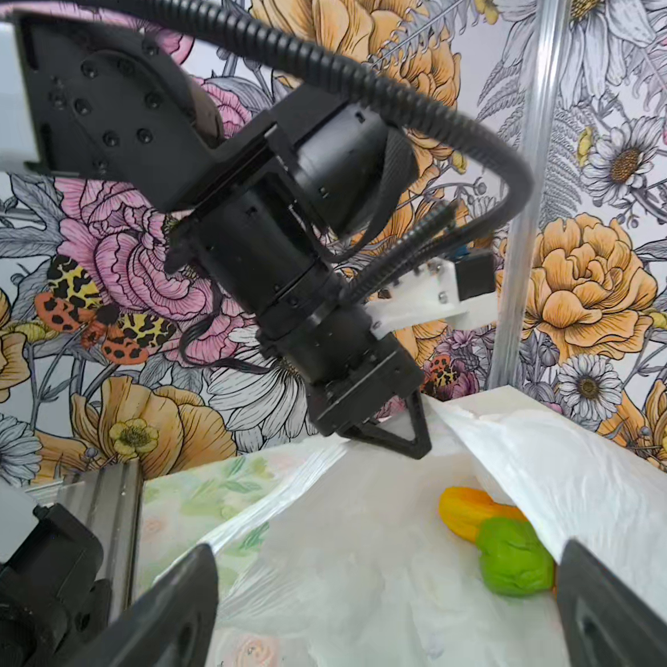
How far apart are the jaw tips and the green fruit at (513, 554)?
13.9 inches

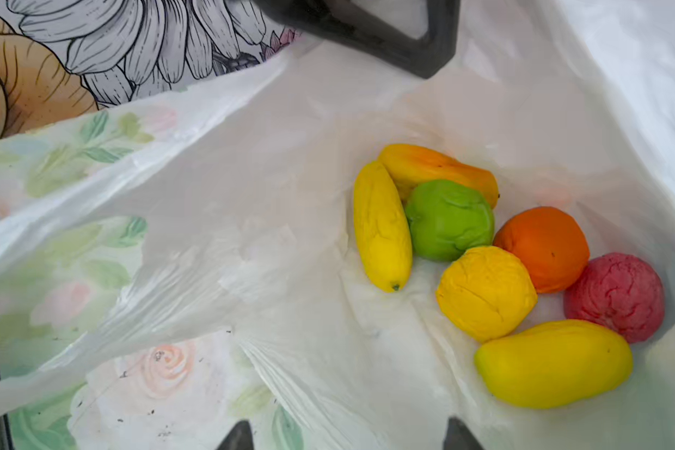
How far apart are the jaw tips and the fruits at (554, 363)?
8.9 inches

